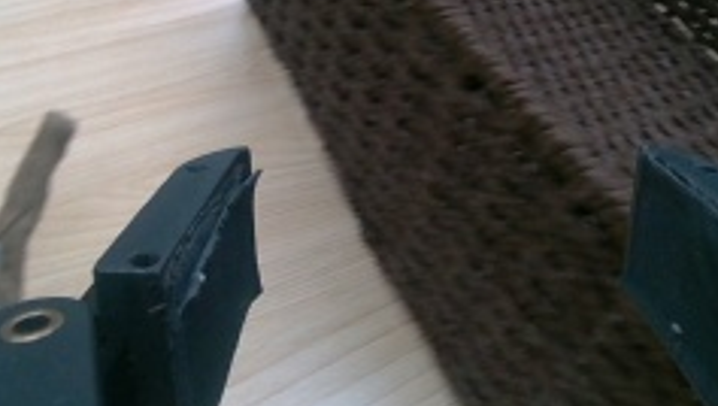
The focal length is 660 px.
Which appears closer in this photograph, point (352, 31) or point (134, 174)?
point (352, 31)

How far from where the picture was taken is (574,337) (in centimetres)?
17.4

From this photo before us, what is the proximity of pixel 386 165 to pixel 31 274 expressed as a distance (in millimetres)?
142

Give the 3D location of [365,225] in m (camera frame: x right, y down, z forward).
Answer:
(0.003, 0.009, 0.283)

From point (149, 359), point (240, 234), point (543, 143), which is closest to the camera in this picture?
point (149, 359)

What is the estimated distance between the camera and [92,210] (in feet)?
0.916

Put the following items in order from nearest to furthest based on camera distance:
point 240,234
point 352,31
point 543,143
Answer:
point 240,234 → point 543,143 → point 352,31

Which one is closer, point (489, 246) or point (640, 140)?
point (489, 246)

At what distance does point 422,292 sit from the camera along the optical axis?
9.78 inches

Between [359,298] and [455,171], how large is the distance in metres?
0.082

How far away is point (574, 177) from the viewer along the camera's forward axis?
0.519 ft

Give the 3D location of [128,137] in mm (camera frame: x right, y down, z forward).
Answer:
(-107, -31, 307)

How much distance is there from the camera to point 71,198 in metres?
0.282

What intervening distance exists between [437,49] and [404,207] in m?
0.068

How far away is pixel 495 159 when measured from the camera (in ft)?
0.612

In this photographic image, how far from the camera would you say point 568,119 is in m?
0.343

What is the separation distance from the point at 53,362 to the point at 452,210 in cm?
16.4

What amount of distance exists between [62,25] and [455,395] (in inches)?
11.05

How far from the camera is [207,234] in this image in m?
0.082

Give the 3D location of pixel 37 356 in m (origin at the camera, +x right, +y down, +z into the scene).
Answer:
(-0.030, 0.014, 0.063)

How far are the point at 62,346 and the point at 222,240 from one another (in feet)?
0.086

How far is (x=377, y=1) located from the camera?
23.0 cm

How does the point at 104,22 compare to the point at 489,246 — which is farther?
the point at 104,22
